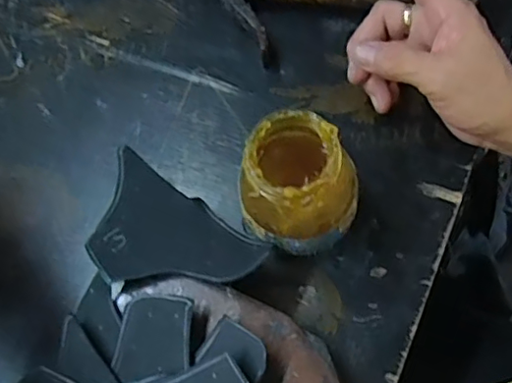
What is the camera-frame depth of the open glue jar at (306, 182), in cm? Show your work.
Edge pixels: (298, 110), (298, 255)
Physical span across the line of sight ≈ 8.5 cm
Span in the image = 255 − 110 = 145 px
Focal length ≈ 570 px
Depth = focal length × physical span ÷ span in the image = 570 × 8.5 ÷ 145 = 33.4 cm
